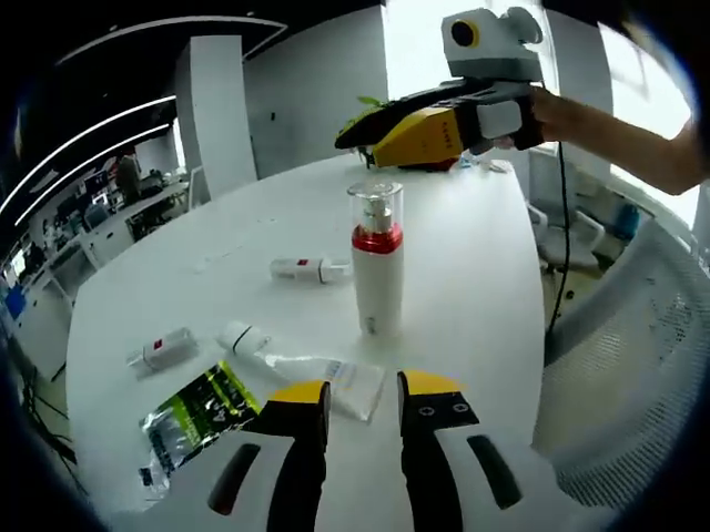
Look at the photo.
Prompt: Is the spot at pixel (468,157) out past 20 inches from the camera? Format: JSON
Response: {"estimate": true}

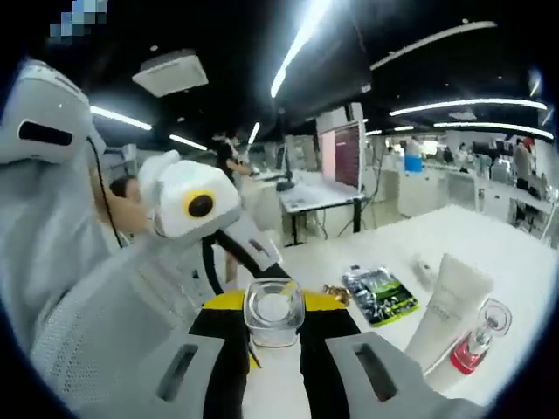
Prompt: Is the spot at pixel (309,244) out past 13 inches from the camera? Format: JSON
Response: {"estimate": true}

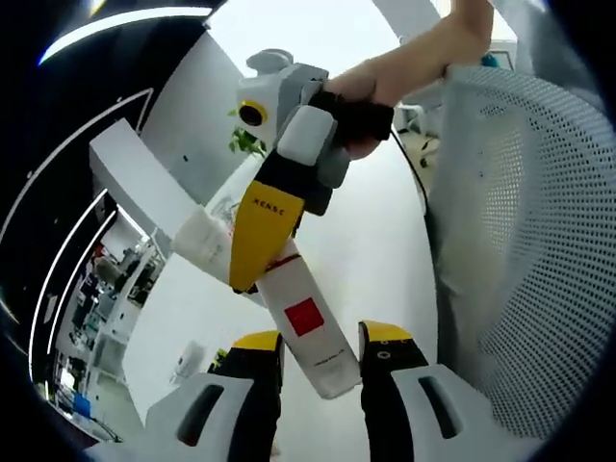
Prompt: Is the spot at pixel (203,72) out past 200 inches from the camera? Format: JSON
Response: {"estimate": false}

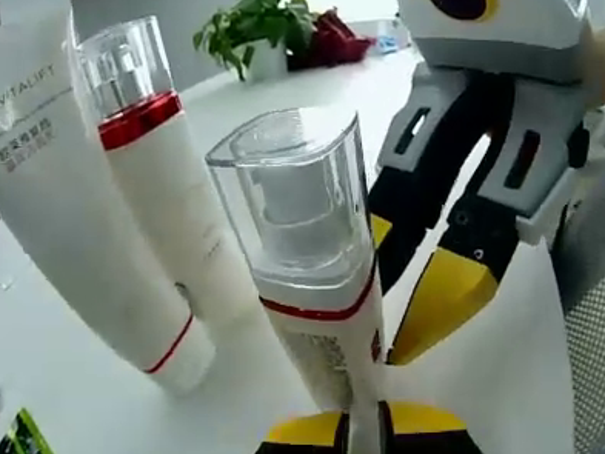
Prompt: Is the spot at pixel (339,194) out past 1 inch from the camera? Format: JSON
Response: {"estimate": true}

